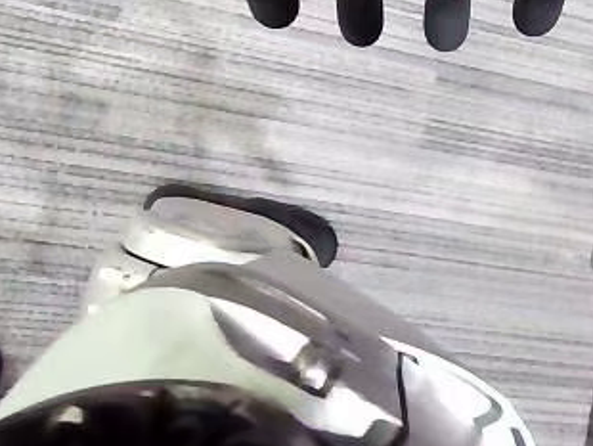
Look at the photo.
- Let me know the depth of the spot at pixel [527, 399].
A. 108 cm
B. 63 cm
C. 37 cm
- B
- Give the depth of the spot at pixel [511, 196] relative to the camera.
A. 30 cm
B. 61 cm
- B
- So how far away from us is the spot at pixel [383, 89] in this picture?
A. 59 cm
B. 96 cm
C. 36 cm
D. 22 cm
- A
